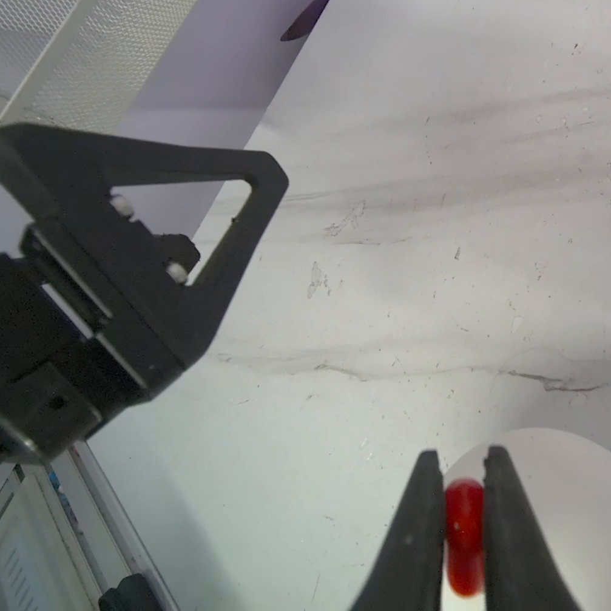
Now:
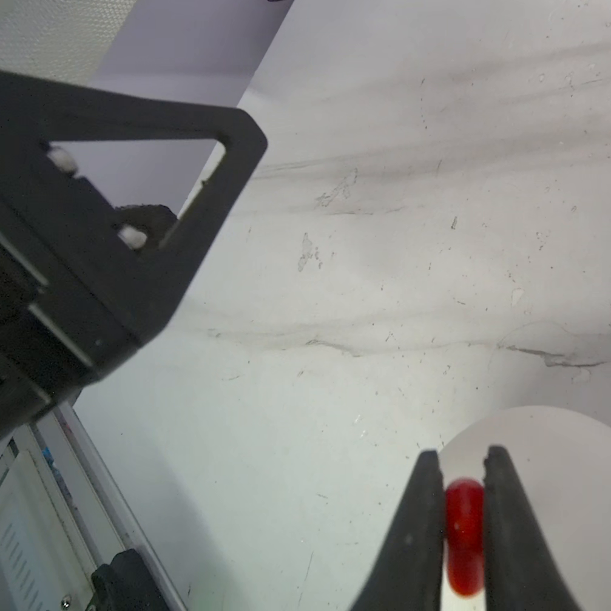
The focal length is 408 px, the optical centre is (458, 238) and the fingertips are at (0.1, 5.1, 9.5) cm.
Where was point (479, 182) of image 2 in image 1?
[480, 215]
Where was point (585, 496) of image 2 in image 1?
[581, 510]
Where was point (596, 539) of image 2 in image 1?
[592, 551]
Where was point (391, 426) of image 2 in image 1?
[396, 449]
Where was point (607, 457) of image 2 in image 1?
[601, 476]
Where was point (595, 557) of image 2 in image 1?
[591, 567]
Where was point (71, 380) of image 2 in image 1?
[120, 401]
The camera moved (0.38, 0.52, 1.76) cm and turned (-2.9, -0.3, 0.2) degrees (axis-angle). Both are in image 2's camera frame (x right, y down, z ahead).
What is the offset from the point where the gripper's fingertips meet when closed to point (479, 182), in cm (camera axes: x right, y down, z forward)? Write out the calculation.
In image 1: (480, 215)
Lens distortion: small, but non-square pixels can throw off triangulation
Depth by eye ~ 28.4 cm
Right of the camera ~ 1.4 cm
Down from the camera ~ -3.6 cm
From the fingertips = (right, down, depth) - fingertips = (1.4, -3.6, 28.4) - (0.1, 5.1, 9.5) = (1.3, -8.7, 18.9) cm
Would the fingertips close on that exact spot? no
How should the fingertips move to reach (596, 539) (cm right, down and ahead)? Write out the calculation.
In image 1: (592, 551)
Lens distortion: small, but non-square pixels can throw off triangulation
Depth by eye ~ 11.7 cm
Right of the camera ~ 4.0 cm
Down from the camera ~ 8.1 cm
From the fingertips = (right, down, depth) - fingertips = (4.0, 8.1, 11.7) - (0.1, 5.1, 9.5) = (3.9, 3.0, 2.2) cm
Would the fingertips close on that exact spot? no
